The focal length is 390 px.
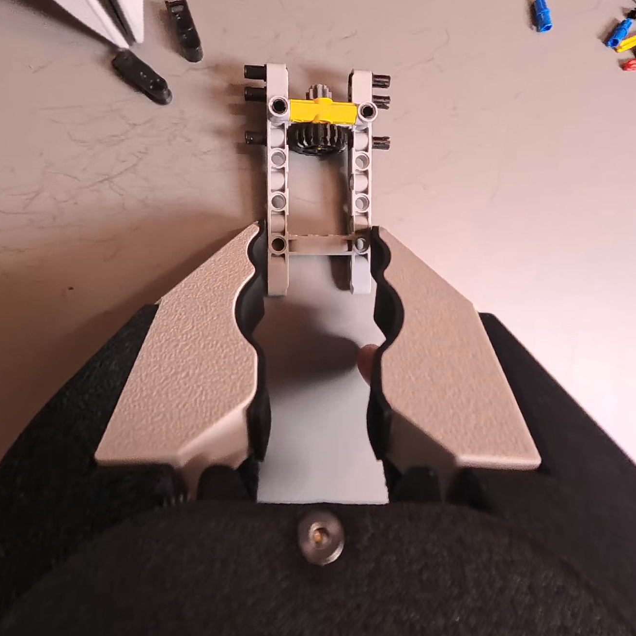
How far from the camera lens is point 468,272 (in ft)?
0.547

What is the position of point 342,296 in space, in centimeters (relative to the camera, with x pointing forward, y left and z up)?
(15.9, -1.0, 1.0)

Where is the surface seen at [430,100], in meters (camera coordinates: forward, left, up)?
(0.159, -0.050, 0.096)

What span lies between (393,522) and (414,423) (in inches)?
0.75

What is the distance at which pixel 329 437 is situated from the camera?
0.533 feet

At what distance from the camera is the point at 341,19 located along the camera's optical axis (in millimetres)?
151

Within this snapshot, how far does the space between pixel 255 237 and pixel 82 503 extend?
7.9 centimetres

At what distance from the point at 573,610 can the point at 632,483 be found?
0.025m

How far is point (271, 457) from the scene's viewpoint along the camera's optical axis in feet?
0.524

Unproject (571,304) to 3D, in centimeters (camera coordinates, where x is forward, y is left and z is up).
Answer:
(17.5, -11.4, 0.7)

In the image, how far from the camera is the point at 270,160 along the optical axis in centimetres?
13.8

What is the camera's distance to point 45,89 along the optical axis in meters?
0.137

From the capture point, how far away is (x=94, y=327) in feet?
0.481

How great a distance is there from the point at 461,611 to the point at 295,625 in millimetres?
18

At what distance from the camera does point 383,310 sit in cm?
10.8

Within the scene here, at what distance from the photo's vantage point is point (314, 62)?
5.92 inches
